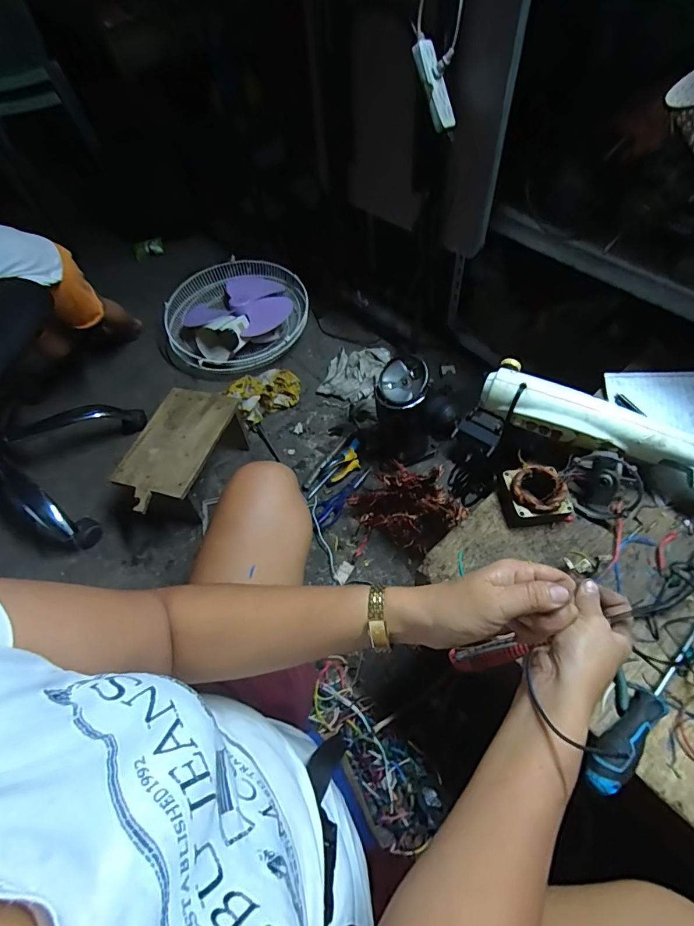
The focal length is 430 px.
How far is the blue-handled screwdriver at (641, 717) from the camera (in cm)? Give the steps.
Opposite edges: (693, 624), (632, 777)
Real size across the view ≈ 17.1 cm
Size in pixels = sqrt((693 - 632)^2 + (777 - 624)^2) = 165 px
Depth = focal length * real size / size in pixels = 430 * 17.1 / 165 = 44.6 cm
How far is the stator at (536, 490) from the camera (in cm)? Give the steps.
Opposite edges: (497, 493), (568, 493)
Real size across the view ≈ 9.8 cm
Size in pixels = 568 - 497 = 71 px
Depth = focal length * real size / size in pixels = 430 * 9.8 / 71 = 59.4 cm
